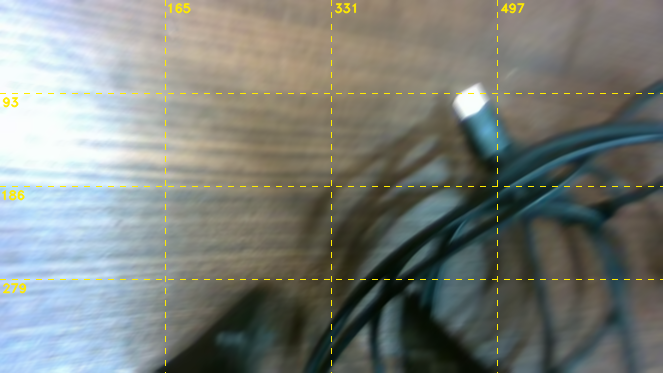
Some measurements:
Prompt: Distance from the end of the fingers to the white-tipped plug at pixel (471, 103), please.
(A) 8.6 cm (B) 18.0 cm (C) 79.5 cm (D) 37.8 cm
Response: A

